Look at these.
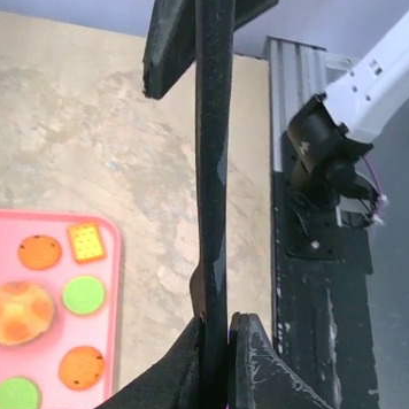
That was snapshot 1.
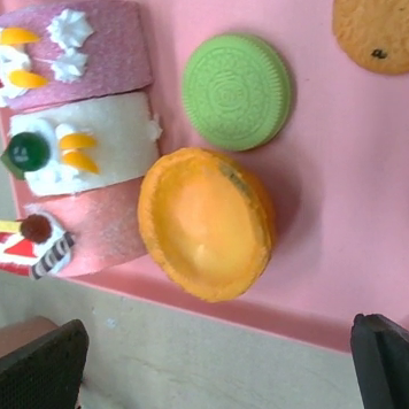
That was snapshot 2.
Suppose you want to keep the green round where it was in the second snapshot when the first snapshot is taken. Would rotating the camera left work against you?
no
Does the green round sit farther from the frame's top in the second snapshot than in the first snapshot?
no
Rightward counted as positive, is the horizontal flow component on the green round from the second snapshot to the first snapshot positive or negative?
negative
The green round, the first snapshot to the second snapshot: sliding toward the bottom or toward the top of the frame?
toward the top
